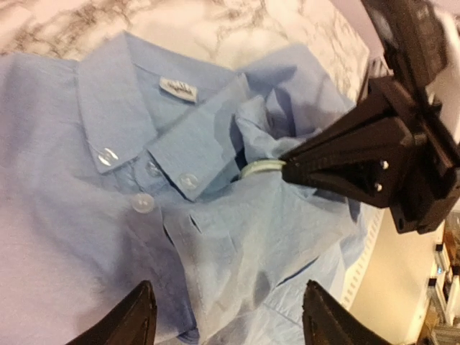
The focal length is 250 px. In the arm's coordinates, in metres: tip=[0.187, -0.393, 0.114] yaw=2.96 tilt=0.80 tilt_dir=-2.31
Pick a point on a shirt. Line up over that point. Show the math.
Shirt: pixel (123, 193)
Going straight down, the gripper lands at: (204, 283)
Error right in the image ~ -0.036 m
Error up in the image ~ 0.049 m
Image right, in the arm's axes = (cos(yaw), sin(yaw)) = (cos(2.96), sin(2.96)) = (-0.984, 0.181)
Image up, in the arm's axes = (-sin(yaw), cos(yaw)) = (-0.181, -0.984)
Move = error right * image right + error up * image up = -0.036 * (-0.984, 0.181) + 0.049 * (-0.181, -0.984) = (0.027, -0.055) m
Target = tip + move = (0.187, -0.393) + (0.027, -0.055) = (0.214, -0.448) m
Length of the move = sqrt(0.027**2 + (-0.055)**2) = 0.061 m
Already lined up (within 0.02 m)? 0.061 >= 0.02, so no
